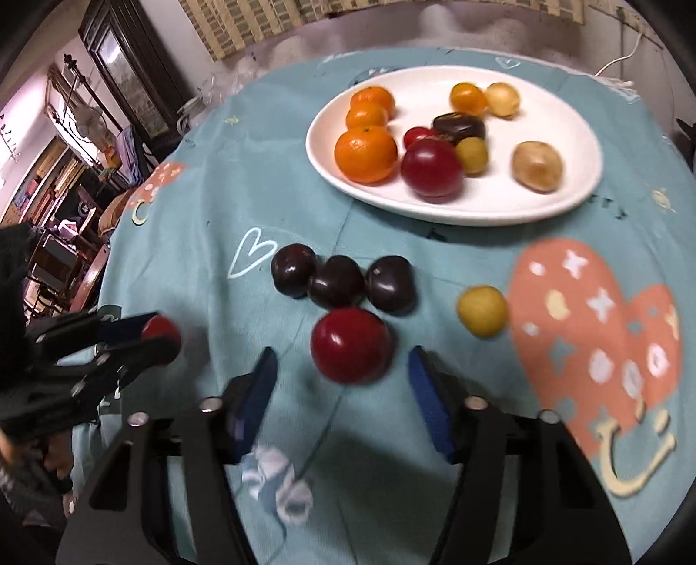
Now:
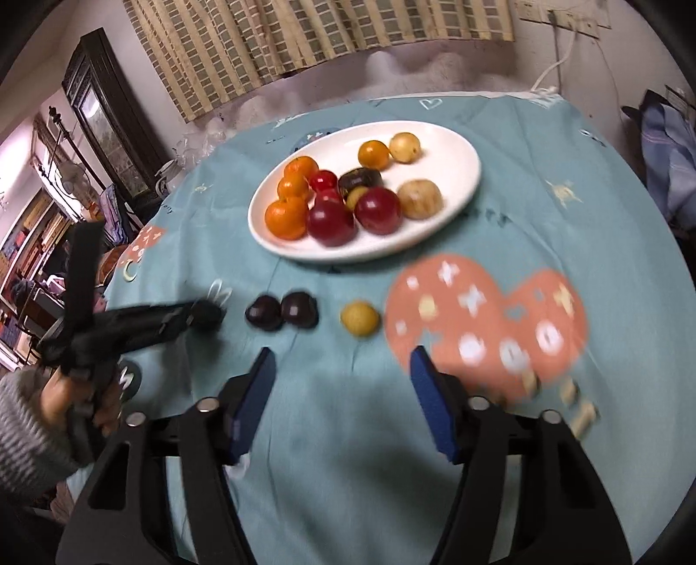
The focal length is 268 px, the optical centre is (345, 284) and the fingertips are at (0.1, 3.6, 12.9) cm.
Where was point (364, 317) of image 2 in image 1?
[493, 307]
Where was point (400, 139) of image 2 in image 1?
[500, 90]
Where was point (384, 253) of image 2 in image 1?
[504, 223]
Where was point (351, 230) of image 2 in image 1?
[459, 184]
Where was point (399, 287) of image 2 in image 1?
[522, 272]
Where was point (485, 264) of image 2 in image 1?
[609, 263]
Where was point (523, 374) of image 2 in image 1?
[636, 400]
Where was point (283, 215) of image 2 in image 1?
[366, 148]
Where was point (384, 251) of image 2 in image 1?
[506, 221]
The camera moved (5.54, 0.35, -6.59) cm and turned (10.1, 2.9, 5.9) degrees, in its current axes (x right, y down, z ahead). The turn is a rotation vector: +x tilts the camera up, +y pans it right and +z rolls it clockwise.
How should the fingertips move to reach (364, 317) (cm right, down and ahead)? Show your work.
Match in image 1: (493, 307)
Lens distortion: too large to triangulate
Estimated depth ≈ 17.7 cm
Right of the camera = (x − centre x) × depth / focal length = (364 − 345) × 17.7 / 268 = 1.3 cm
Down from the camera = (y − centre y) × depth / focal length = (317 − 284) × 17.7 / 268 = 2.2 cm
Offset = (right, down, depth) − fingertips = (1.3, 2.2, 17.7) − (0.1, 3.6, 12.9) = (1.2, -1.4, 4.8) cm
Is that point where the fingertips would close? no
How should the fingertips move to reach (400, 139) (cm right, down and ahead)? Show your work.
Match in image 1: (500, 90)
Lens distortion: too large to triangulate
Estimated depth ≈ 27.0 cm
Right of the camera ≈ 6.4 cm
Down from the camera ≈ -16.6 cm
Offset = (right, down, depth) − fingertips = (6.4, -16.6, 27.0) − (0.1, 3.6, 12.9) = (6.3, -20.2, 14.1) cm
Is that point where the fingertips would close? no
